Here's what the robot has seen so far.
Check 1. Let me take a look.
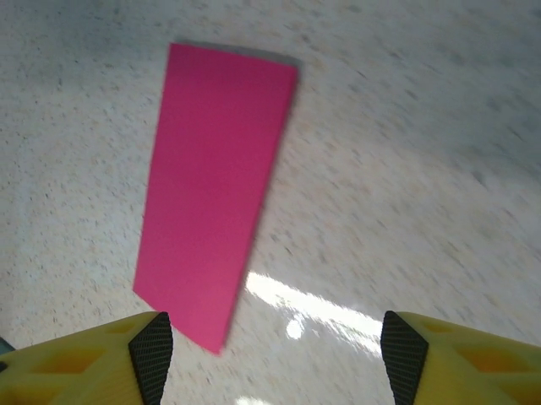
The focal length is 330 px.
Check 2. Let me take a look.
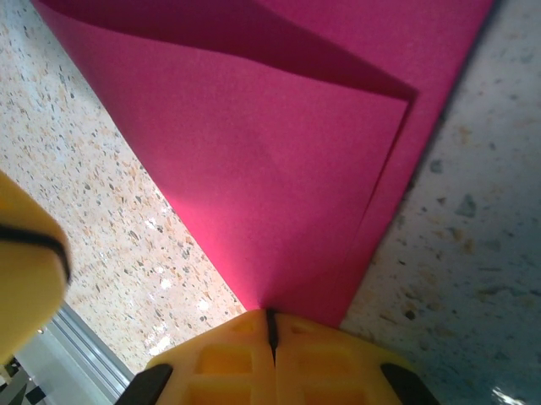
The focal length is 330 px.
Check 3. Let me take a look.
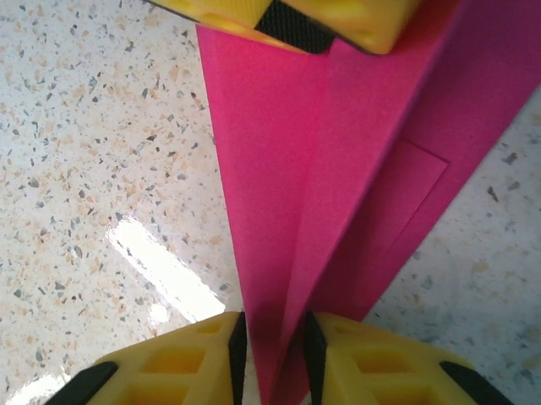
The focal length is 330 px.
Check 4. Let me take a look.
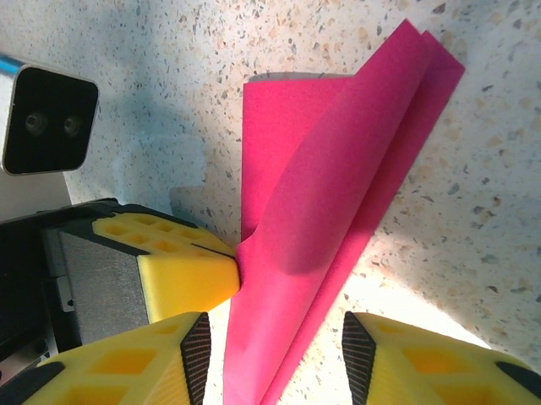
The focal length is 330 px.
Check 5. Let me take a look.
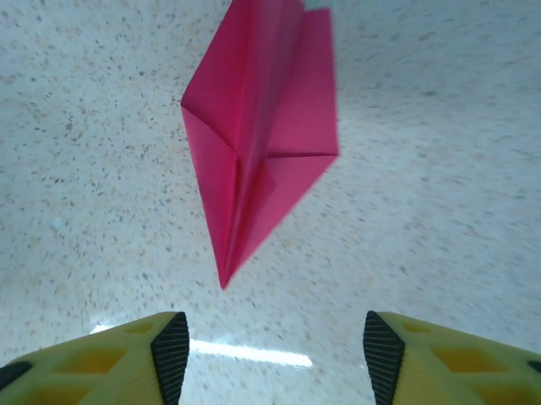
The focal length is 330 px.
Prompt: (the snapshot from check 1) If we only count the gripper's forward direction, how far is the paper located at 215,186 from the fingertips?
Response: 13.1 centimetres along the approach axis.

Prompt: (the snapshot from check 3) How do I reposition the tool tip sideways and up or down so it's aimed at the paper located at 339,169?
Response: Slide 1.6 centimetres to the right and 4.3 centimetres up.

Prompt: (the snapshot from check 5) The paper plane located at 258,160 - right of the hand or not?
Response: nope

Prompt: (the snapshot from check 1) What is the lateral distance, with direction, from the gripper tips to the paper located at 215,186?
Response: I'd say 3.8 centimetres to the left.

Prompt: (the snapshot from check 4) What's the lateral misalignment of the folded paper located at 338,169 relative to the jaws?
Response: Roughly 1.8 centimetres to the right.

